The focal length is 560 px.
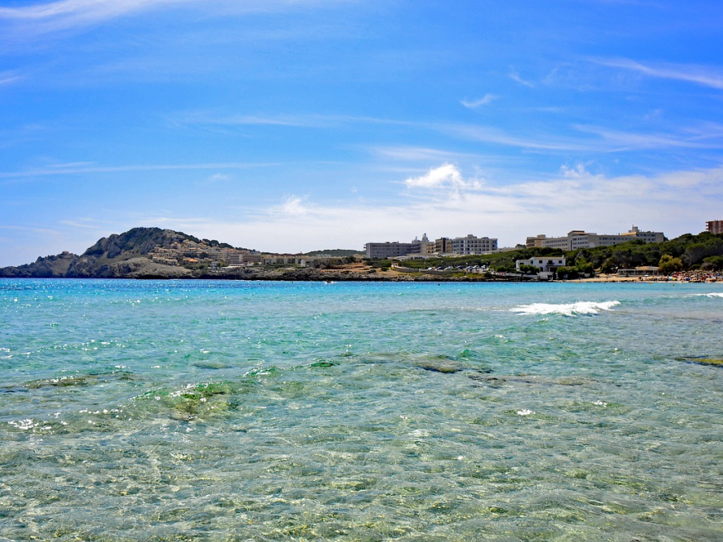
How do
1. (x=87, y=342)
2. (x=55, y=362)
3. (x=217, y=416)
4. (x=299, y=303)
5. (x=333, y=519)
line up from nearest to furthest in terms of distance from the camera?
(x=333, y=519) < (x=217, y=416) < (x=55, y=362) < (x=87, y=342) < (x=299, y=303)

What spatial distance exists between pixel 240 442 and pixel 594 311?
1371 inches

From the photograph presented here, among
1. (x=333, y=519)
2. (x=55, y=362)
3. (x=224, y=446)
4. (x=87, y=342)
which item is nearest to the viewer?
(x=333, y=519)

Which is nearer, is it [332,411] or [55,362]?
[332,411]

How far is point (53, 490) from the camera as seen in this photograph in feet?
20.1

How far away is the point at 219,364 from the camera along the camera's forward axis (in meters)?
15.0

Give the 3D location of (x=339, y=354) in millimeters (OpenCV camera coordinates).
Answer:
(-678, 2560, 16939)

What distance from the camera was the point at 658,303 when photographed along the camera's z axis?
4670cm

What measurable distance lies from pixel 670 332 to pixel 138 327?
79.1 feet

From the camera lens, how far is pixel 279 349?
18.3m

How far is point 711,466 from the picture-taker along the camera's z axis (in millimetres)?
6880

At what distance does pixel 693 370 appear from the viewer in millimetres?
14084

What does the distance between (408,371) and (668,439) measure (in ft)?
22.6

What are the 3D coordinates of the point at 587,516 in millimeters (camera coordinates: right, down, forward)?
(2204, 2397, 5423)

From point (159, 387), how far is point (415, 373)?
5.95 metres

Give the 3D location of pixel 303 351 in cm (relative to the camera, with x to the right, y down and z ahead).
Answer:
(-186, 260, 1794)

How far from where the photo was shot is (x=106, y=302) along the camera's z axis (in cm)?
5153

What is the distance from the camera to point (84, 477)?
650cm

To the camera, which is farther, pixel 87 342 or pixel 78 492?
pixel 87 342

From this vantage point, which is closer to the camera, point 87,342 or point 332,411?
point 332,411

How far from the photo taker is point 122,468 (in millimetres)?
6833

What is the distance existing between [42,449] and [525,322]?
82.5ft

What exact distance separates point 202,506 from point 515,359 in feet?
40.4
